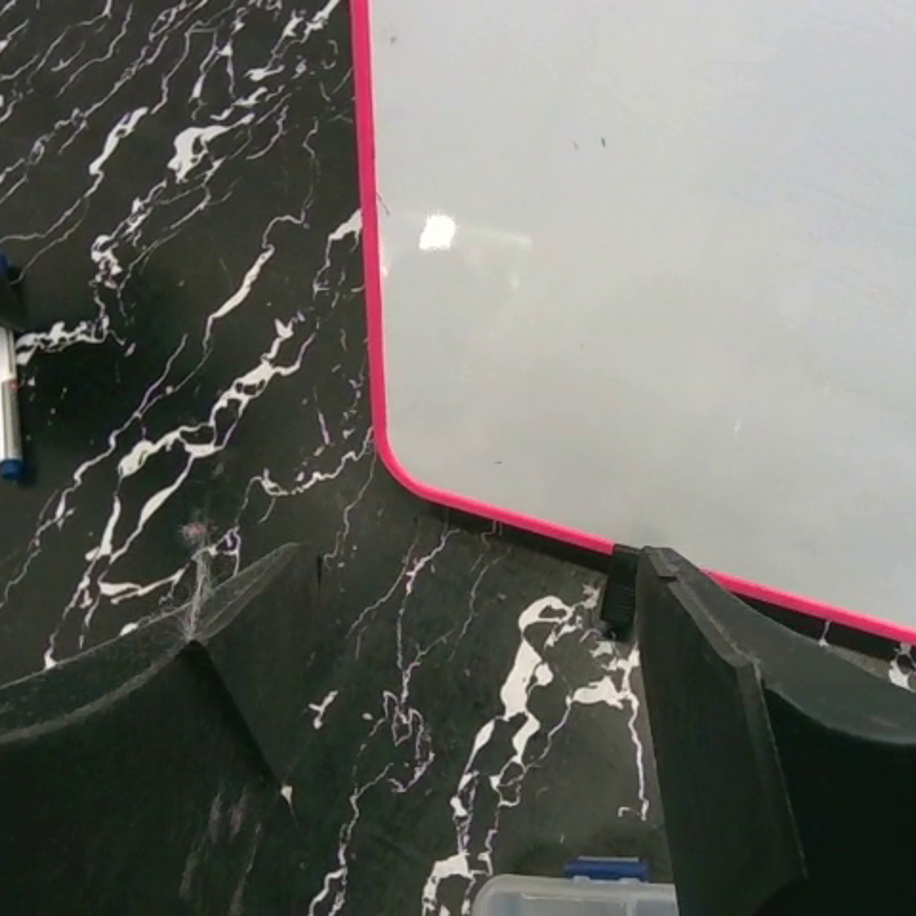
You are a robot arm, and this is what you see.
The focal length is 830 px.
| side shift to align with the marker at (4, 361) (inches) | 10 to the left |
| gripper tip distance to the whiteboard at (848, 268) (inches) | 6 |
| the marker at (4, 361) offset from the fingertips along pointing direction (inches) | 9 |
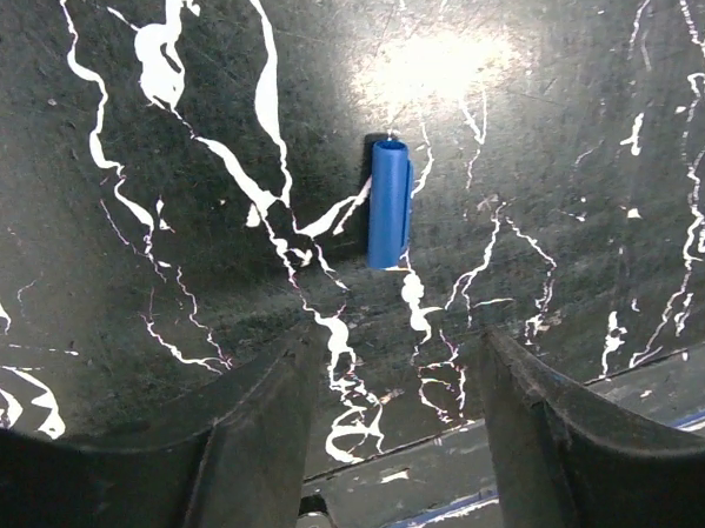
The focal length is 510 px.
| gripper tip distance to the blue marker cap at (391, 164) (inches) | 2 |
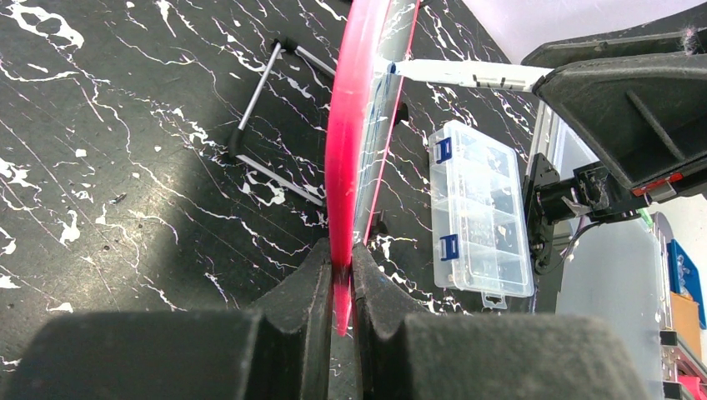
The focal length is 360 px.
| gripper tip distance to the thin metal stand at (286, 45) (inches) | 11 |
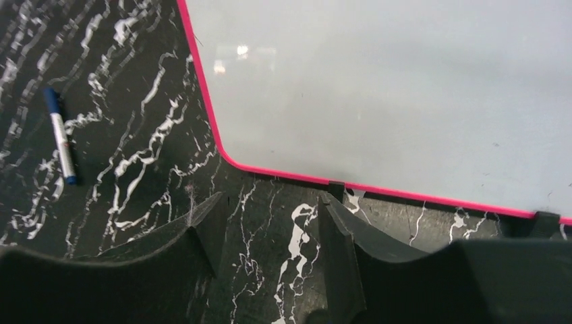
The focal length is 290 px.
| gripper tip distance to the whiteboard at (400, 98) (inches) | 4 |
